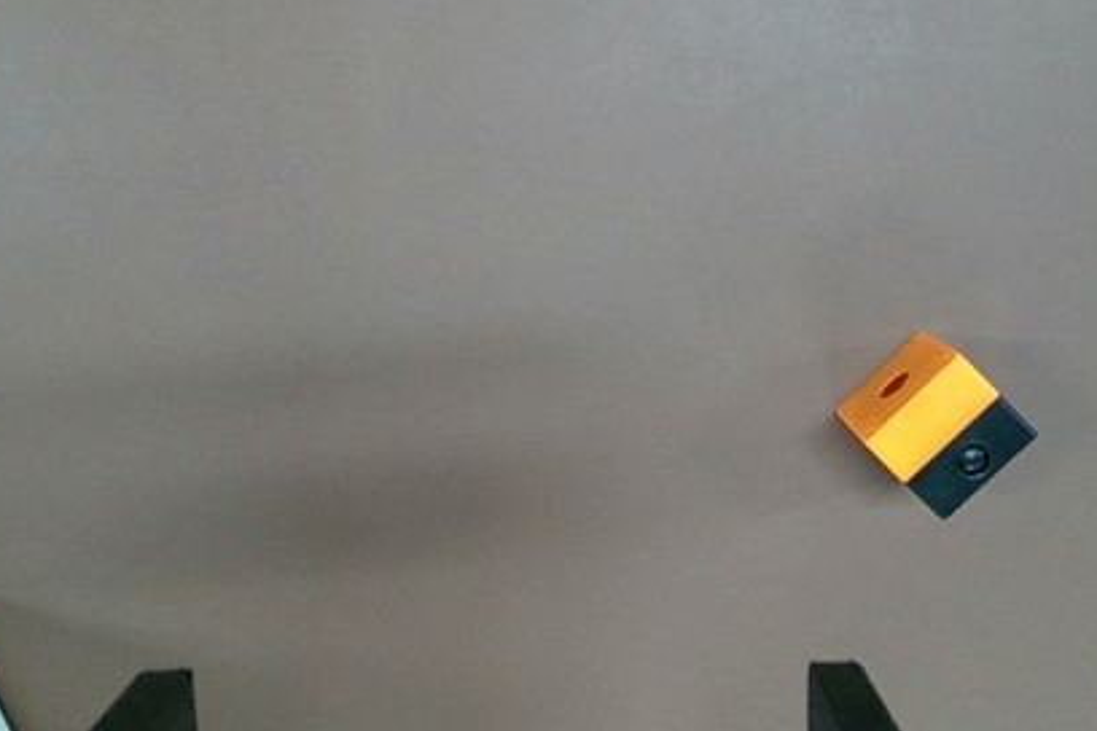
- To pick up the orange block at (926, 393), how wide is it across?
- 2.7 inches.
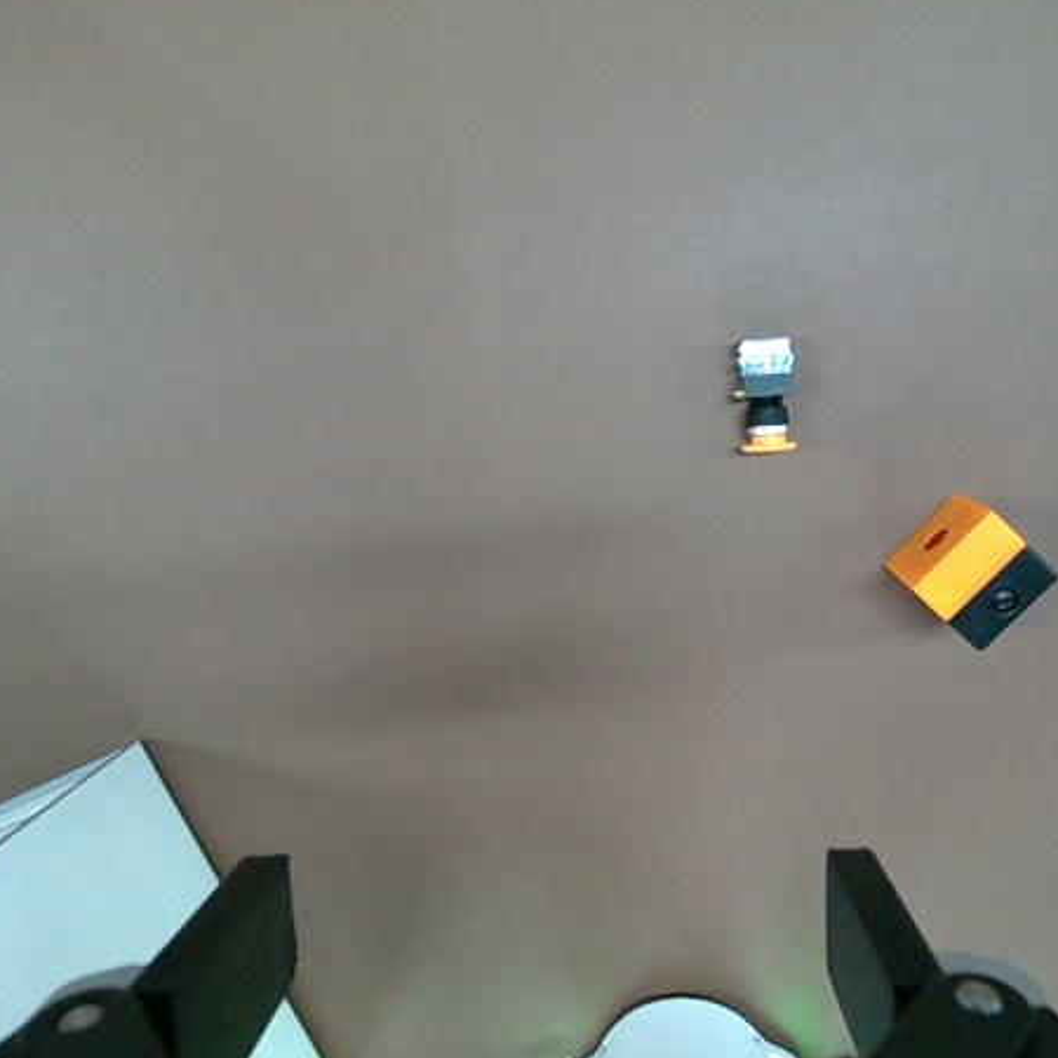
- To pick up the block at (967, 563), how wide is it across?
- 3.6 inches.
